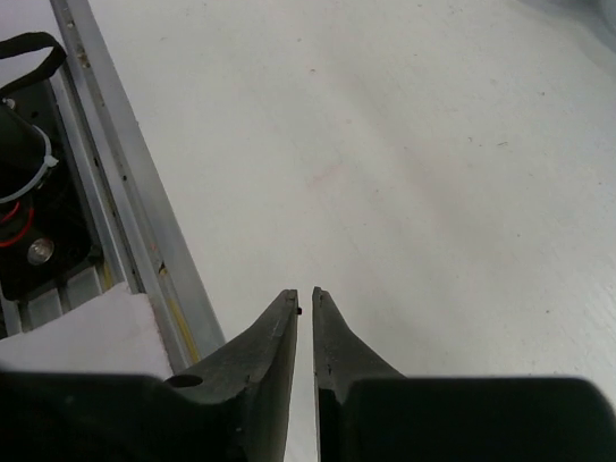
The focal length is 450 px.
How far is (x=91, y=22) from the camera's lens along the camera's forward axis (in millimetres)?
417

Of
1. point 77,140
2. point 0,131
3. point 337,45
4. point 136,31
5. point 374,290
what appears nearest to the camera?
point 374,290

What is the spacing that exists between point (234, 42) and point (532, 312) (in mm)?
292

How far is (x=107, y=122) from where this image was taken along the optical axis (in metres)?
0.371

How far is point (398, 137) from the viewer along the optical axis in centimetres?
28.8

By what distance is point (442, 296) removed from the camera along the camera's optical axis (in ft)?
0.789

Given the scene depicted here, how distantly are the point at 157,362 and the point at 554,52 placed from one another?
1.044ft

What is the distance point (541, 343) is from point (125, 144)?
0.318 meters

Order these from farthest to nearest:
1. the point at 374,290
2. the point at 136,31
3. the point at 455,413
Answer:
the point at 136,31 > the point at 374,290 > the point at 455,413

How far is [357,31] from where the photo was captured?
0.334 meters

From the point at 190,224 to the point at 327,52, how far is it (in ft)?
0.527

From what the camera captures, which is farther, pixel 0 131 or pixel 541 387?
pixel 0 131

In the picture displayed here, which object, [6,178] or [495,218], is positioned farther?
[6,178]

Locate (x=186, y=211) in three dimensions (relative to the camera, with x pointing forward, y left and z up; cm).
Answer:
(30.3, 8.1, 1.3)

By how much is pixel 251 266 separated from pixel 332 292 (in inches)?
2.15

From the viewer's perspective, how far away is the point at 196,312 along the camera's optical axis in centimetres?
27.4

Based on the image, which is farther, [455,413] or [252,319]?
[252,319]

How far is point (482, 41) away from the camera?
0.999ft

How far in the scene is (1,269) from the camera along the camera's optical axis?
31.1 cm

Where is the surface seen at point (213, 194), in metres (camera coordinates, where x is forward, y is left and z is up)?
(0.303, 0.063, 0.024)

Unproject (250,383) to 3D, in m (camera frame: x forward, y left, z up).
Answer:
(0.075, 0.010, -0.026)

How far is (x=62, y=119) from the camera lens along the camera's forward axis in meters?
0.371

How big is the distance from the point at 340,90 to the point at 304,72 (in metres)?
0.034
